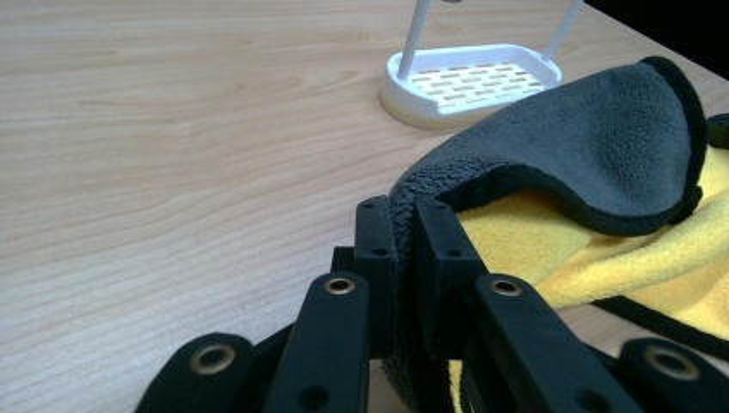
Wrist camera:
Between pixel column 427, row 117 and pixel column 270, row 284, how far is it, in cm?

approximately 16.1 centimeters

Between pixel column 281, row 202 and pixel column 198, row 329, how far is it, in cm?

approximately 7.7 centimeters

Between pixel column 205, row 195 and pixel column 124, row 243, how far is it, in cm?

approximately 4.4 centimeters

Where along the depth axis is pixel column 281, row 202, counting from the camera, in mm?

approximately 205 millimeters

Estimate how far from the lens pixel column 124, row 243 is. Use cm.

approximately 17.3 centimeters

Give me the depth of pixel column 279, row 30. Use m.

approximately 0.335 meters

